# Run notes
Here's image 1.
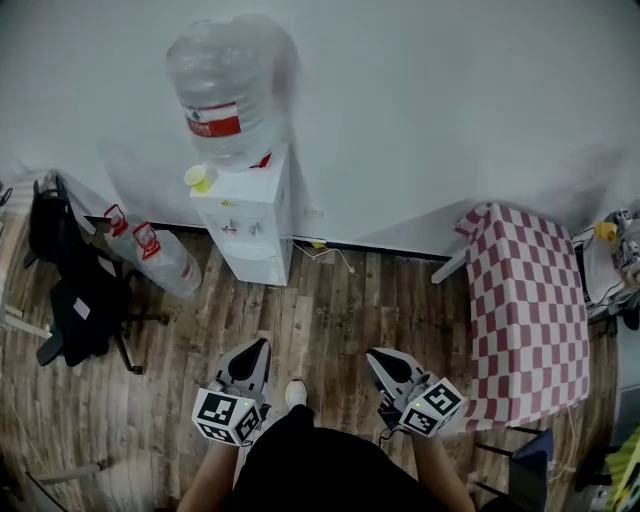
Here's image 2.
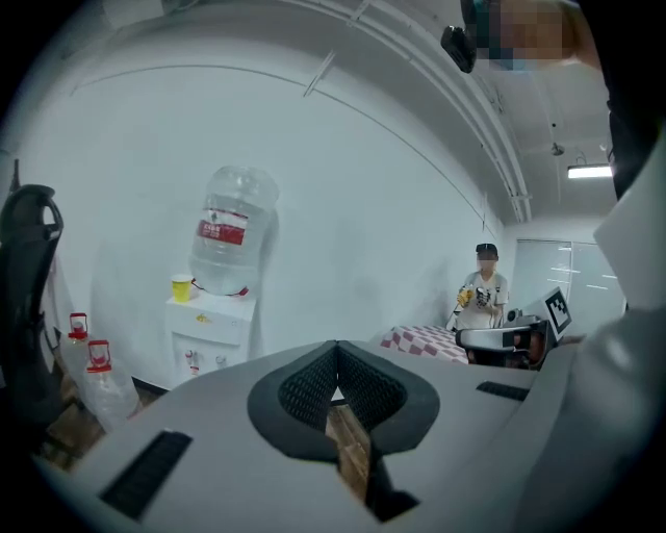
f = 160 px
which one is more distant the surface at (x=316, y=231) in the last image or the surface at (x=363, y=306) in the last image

Looks like the surface at (x=363, y=306) in the last image.

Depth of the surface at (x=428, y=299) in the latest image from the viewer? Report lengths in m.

1.217 m from the camera.

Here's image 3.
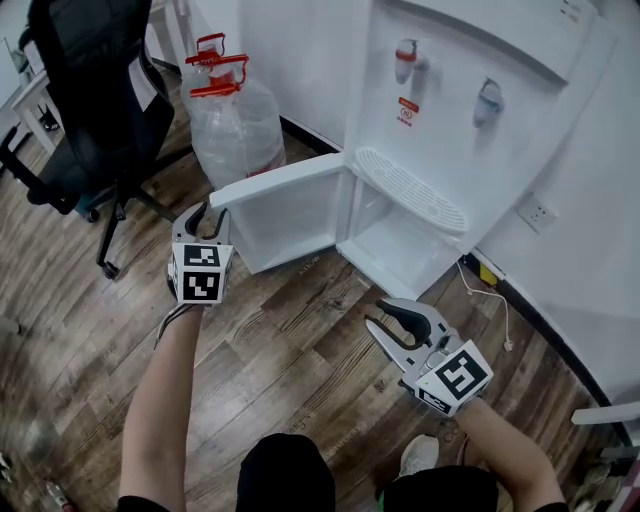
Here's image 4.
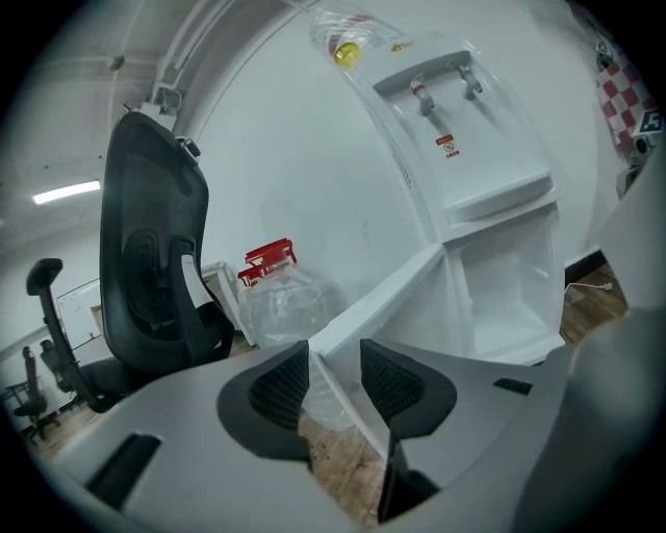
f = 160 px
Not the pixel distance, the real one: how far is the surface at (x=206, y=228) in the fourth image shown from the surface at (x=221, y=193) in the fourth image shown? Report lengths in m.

Around 0.480 m.

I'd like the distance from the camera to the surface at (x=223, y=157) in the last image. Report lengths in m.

I'd say 0.905 m.

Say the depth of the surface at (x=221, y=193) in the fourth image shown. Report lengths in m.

1.008 m.

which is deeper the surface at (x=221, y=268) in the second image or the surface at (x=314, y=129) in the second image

Farther: the surface at (x=314, y=129) in the second image

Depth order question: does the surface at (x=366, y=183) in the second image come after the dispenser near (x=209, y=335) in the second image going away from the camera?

Yes

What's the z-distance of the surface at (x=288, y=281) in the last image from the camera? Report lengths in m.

0.312 m or so.

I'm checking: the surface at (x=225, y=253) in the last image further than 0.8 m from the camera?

Yes

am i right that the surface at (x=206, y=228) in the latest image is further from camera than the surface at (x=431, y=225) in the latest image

Yes

